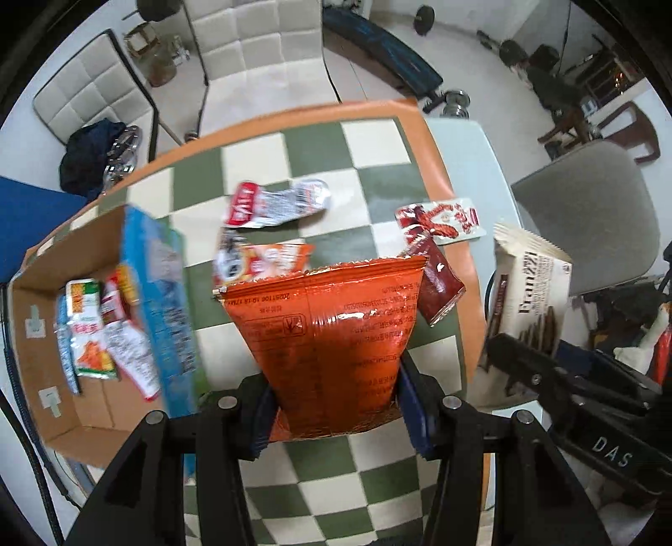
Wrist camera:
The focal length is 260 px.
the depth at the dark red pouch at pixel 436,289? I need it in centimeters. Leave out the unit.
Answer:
28.8
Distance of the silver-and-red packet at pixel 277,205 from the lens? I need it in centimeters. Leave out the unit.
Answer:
28.7
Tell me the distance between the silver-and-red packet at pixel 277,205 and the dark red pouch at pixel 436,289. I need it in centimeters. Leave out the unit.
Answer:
21.2
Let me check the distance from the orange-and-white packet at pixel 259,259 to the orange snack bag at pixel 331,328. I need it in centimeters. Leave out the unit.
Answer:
20.8
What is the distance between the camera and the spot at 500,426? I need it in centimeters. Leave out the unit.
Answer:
6.2
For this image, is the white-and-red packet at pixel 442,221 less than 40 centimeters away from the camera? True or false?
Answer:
True.
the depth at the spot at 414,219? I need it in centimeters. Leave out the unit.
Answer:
30.1
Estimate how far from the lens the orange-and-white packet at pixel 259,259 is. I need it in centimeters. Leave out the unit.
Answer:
27.5
